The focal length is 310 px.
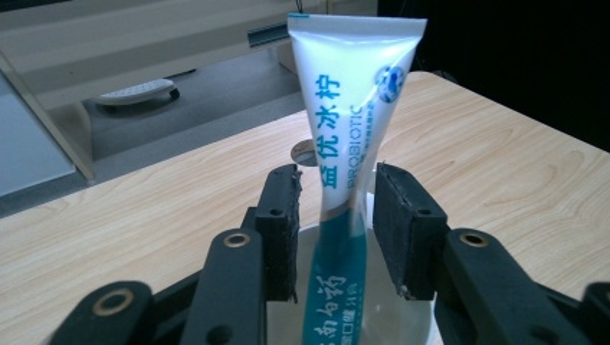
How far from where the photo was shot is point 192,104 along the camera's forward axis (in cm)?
173.8

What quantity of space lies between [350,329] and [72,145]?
1477 millimetres

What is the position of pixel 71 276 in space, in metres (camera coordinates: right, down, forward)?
(-0.192, 0.086, 0.254)

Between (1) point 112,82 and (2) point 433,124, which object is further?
(1) point 112,82

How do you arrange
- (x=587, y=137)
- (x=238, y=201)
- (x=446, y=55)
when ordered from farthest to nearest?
(x=446, y=55) → (x=587, y=137) → (x=238, y=201)

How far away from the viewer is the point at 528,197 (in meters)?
0.280

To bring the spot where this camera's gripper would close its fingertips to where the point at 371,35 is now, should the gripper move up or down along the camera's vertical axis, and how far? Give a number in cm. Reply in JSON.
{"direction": "up", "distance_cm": 4.2}

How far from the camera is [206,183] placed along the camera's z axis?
0.327 meters

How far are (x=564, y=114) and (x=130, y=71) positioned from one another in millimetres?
1594

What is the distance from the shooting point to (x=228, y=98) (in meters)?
1.755

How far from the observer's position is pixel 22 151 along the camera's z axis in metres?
1.119

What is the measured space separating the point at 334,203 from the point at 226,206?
0.739ft

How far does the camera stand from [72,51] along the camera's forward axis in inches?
41.10

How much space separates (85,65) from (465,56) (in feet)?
4.948

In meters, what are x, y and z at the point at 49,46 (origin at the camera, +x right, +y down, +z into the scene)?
(-0.831, -0.410, 1.007)

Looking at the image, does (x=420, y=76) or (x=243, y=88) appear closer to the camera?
(x=420, y=76)

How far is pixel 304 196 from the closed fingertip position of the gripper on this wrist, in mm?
190

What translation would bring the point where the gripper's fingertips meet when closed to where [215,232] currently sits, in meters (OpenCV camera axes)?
(-0.090, 0.046, 0.165)

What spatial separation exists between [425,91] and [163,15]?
1068mm

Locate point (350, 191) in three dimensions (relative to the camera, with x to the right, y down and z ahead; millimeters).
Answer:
(13, 6, 92)

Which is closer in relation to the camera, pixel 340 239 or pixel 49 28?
pixel 340 239

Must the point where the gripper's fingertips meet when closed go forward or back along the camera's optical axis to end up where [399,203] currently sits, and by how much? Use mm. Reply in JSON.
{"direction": "back", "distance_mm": 30}

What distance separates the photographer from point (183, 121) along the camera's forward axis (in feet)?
5.271

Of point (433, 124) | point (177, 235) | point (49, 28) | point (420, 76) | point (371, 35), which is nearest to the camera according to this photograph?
point (371, 35)

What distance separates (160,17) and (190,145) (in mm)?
542

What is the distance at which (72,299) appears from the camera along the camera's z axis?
0.239 metres

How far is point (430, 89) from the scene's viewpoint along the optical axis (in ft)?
1.447
